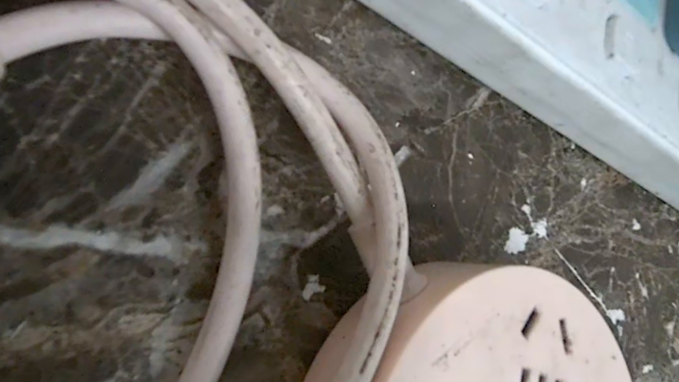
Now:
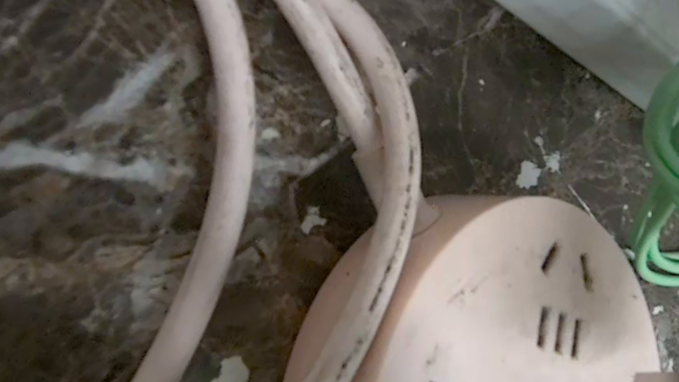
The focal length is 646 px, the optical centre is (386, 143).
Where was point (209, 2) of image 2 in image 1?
[222, 99]
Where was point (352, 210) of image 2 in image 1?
[349, 278]
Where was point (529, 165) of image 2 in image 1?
[517, 232]
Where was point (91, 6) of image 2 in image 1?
[121, 104]
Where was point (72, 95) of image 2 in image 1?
[103, 182]
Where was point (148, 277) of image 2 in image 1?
[165, 342]
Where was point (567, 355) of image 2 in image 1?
out of view
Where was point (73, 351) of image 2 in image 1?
out of view
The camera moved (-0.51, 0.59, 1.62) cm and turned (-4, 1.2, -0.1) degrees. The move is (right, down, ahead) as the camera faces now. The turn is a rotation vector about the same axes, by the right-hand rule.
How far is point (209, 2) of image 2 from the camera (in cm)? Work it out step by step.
Same point in image 1: (222, 99)
Lens distortion: small, but non-square pixels can throw off triangulation
Depth by eye ≈ 11.5 cm
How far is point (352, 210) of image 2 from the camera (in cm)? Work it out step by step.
Same point in image 1: (349, 278)
Lens distortion: small, but non-square pixels can throw off triangulation
Depth by eye ≈ 14.5 cm
